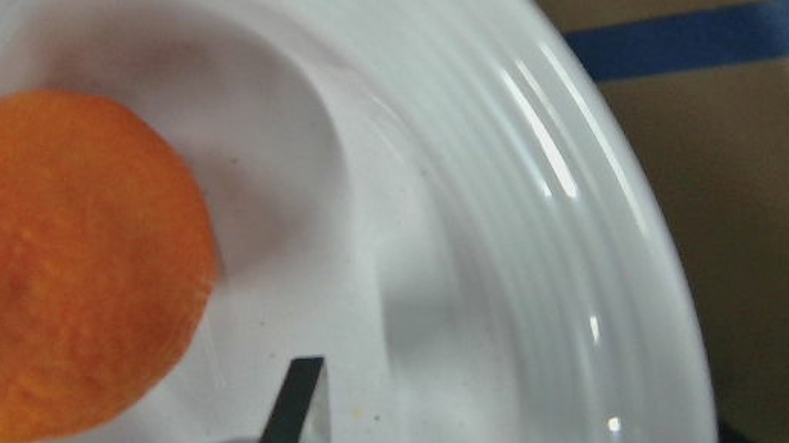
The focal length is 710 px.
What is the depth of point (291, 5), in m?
0.126
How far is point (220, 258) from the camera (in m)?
0.179
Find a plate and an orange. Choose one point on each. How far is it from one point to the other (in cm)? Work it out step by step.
Plate: pixel (441, 223), depth ≈ 13.8 cm
Orange: pixel (74, 242), depth ≈ 12.8 cm
Gap across the image ≈ 6.7 cm
Depth gap = 13.8 - 12.8 = 1.0 cm
Total distance = √(gap across the image² + depth gap²) = √(6.7² + 1.0²) = 6.8 cm
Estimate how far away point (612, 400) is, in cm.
11.1
